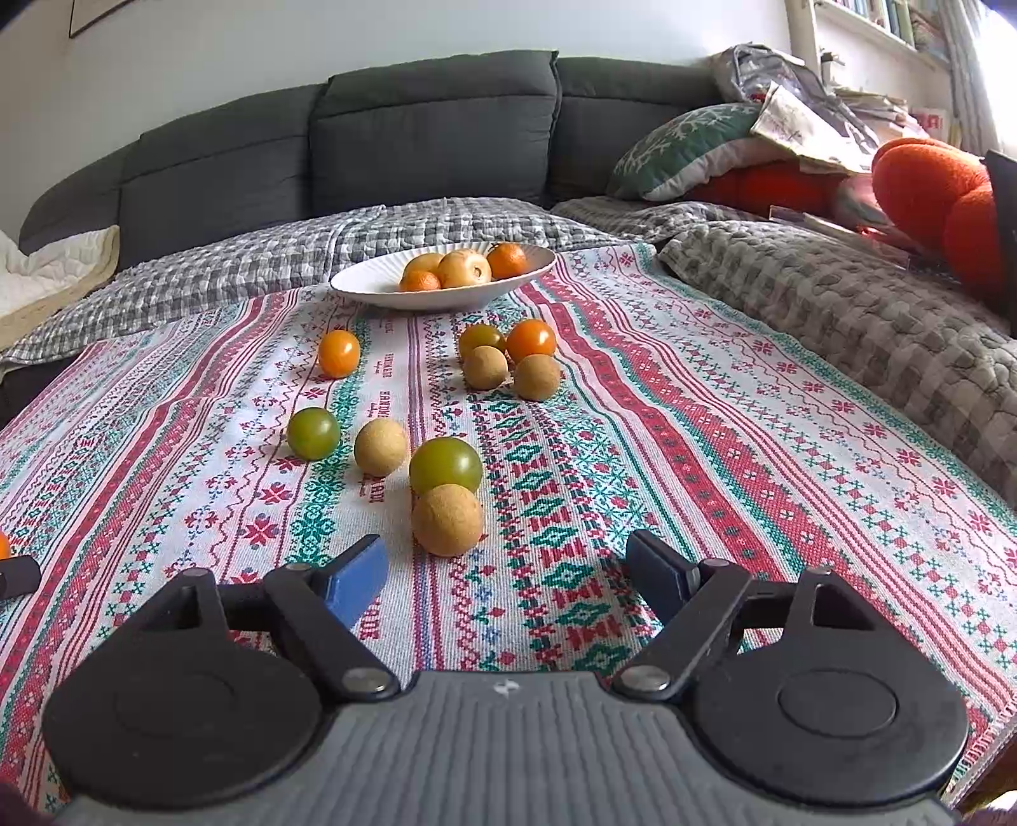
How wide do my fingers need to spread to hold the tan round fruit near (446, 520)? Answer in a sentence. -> I'd say 2.5 centimeters.
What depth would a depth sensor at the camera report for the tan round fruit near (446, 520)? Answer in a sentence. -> Its depth is about 16.0 centimeters.
